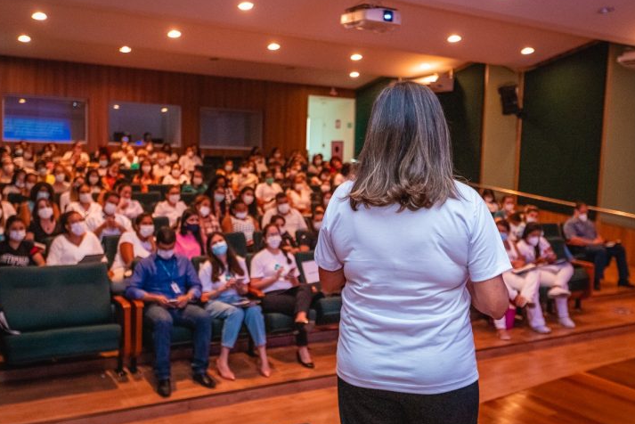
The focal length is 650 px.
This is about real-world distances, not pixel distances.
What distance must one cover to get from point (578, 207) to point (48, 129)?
9721mm

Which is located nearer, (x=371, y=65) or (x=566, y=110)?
(x=566, y=110)

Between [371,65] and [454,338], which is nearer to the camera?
[454,338]

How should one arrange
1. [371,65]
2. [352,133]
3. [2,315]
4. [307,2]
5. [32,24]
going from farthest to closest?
[352,133] > [371,65] > [32,24] > [307,2] > [2,315]

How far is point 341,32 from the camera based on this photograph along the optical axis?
8093mm

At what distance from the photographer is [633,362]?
4.79 m

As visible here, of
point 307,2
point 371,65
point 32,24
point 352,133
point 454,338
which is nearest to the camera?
point 454,338

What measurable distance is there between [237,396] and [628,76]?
286 inches

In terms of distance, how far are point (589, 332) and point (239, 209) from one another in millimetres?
3459

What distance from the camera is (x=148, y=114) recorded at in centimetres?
1363

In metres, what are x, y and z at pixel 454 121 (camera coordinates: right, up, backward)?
(2.52, 1.66, -12.00)

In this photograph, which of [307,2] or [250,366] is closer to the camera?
[250,366]

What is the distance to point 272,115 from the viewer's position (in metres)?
14.5

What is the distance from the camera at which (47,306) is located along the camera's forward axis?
420 cm

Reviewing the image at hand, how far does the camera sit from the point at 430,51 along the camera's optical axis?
9173 millimetres

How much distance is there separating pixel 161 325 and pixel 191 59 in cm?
904

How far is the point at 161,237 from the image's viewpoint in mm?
4428

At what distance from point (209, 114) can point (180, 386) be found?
1057 cm

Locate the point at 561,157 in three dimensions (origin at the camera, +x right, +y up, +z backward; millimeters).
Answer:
(3672, 824, -9829)

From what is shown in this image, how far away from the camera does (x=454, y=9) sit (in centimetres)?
668

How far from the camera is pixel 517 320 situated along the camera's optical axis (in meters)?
6.00

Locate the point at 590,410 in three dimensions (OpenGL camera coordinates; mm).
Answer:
(1590, -1152, -3807)

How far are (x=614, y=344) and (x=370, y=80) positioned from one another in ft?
32.3
